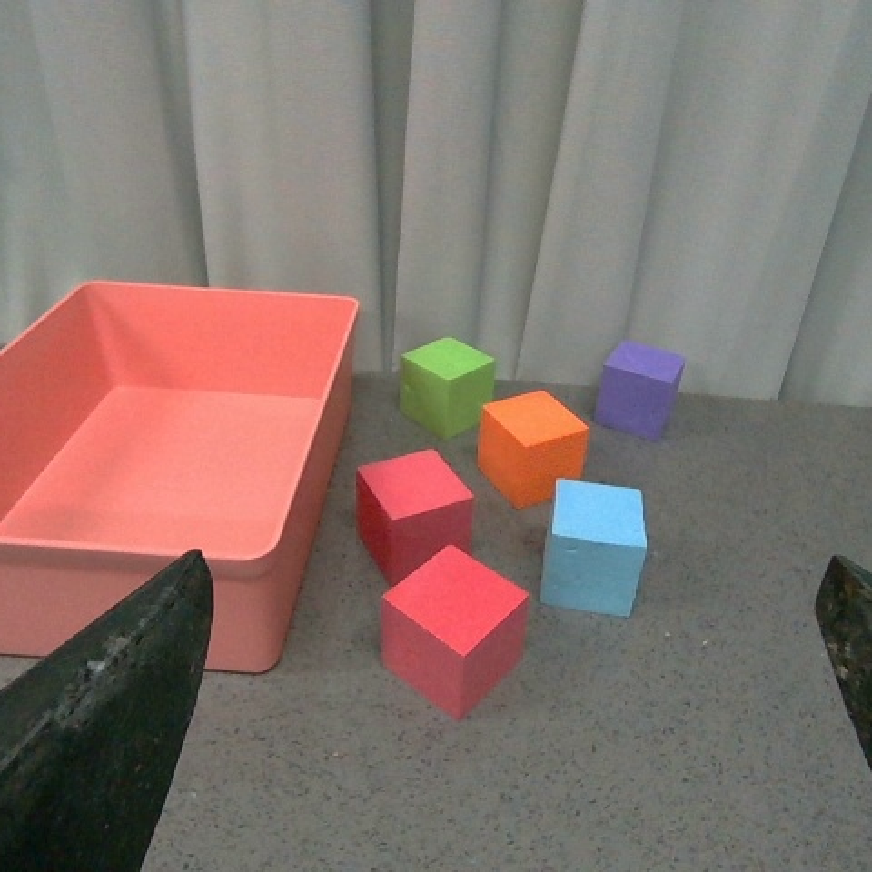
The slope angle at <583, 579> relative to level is 88°.
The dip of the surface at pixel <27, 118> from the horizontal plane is 89°.
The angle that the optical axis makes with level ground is 33°.
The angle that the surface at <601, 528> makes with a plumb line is 86°.
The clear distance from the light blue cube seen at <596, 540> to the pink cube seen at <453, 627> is 50mm.
